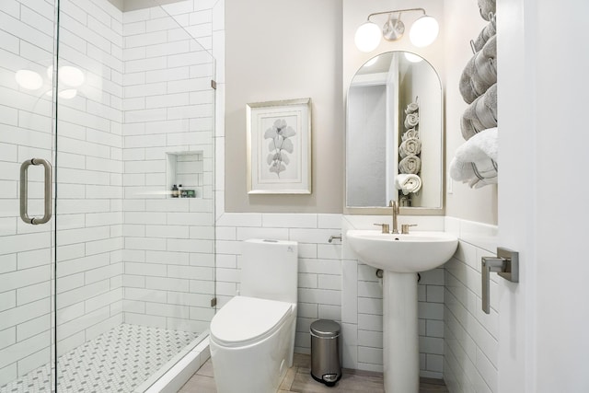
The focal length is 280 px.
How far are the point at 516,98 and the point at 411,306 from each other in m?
1.24

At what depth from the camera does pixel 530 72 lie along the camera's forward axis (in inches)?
18.2

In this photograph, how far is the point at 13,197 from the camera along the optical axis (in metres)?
1.29

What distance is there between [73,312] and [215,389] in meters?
0.88

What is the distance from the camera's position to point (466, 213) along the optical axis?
1.32 metres

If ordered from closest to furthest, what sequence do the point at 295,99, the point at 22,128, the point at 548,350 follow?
the point at 548,350 < the point at 22,128 < the point at 295,99

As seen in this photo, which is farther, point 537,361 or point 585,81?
point 537,361

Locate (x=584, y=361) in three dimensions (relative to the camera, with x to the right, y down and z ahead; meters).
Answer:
(0.37, 0.21, 0.36)

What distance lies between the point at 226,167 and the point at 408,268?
1396 mm

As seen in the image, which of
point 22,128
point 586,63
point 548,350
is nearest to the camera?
point 586,63

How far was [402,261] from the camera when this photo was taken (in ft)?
4.37

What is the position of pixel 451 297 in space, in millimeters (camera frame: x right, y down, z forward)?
(870, 561, 1545)

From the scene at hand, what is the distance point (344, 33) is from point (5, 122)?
184 cm

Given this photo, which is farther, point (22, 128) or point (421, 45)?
point (421, 45)

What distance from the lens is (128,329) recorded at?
173 cm

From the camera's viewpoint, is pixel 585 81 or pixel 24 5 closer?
pixel 585 81

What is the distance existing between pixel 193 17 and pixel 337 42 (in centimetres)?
117

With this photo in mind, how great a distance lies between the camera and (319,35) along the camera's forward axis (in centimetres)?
188

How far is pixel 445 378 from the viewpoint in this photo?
1624mm

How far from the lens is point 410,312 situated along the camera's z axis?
1.45 meters

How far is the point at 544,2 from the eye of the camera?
0.43 m

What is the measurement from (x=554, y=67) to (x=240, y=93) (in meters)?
1.89

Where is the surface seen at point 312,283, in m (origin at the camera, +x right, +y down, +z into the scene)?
(0.12, 0.59, 1.90)
